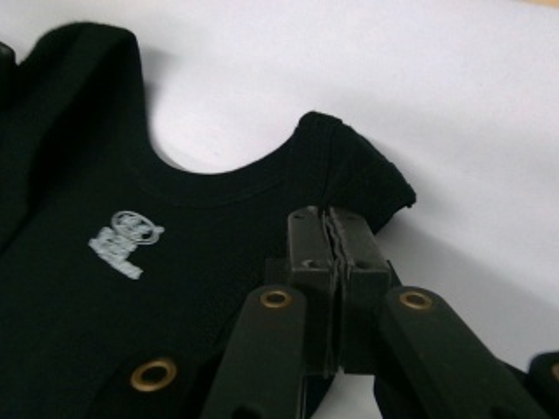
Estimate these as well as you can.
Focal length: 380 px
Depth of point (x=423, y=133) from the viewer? 149 mm
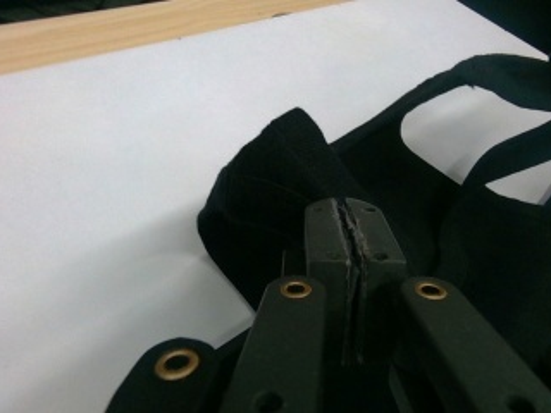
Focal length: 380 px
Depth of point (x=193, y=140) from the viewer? 250 mm
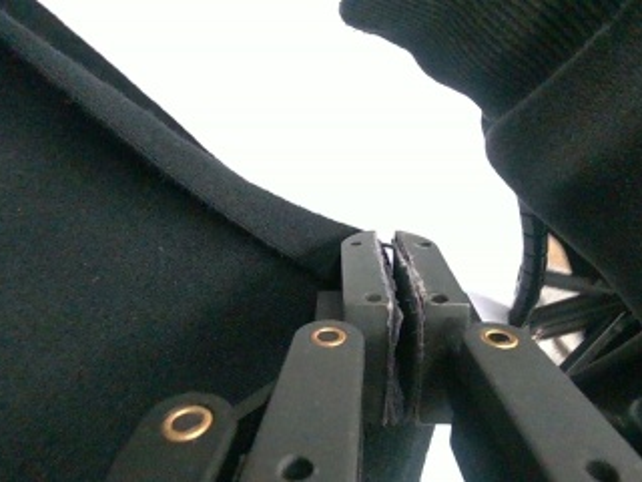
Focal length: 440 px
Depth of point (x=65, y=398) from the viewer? 94 mm
